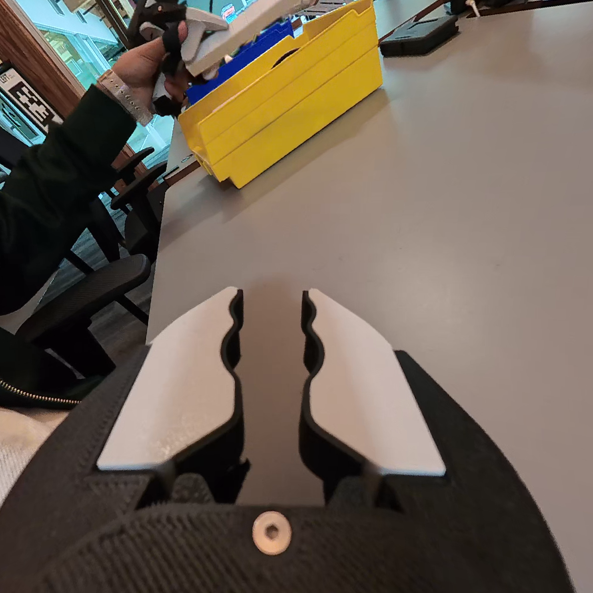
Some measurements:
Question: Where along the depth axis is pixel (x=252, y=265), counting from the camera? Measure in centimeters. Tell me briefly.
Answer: In this image, the depth of pixel (x=252, y=265) is roughly 32.5 cm.

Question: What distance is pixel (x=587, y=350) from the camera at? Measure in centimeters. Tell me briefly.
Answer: Pixel (x=587, y=350) is at a depth of 15.2 cm.

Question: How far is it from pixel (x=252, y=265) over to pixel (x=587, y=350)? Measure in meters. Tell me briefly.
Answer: Pixel (x=252, y=265) and pixel (x=587, y=350) sit about 0.252 m from each other.

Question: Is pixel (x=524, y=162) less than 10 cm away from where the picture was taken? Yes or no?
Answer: no

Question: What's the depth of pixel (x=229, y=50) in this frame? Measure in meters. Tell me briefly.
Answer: Measured from the camera, pixel (x=229, y=50) is 0.454 m away.

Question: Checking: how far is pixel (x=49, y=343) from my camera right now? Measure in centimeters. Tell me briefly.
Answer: The z-distance from the camera to pixel (x=49, y=343) is 40.9 cm.

